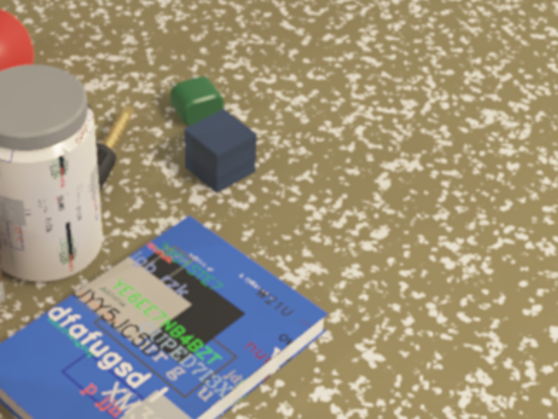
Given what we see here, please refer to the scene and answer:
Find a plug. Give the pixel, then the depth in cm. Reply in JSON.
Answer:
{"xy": [195, 99], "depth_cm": 96.0}

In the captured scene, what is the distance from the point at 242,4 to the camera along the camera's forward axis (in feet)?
3.618

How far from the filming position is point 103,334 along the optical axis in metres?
0.792

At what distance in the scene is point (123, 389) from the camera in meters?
0.760

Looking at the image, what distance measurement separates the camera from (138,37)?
1060 mm

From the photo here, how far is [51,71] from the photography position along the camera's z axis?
79.9cm

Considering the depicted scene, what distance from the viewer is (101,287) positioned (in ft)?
2.696

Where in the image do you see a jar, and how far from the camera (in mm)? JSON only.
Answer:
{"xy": [37, 170], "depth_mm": 770}

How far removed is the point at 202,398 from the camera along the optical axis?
2.489 feet
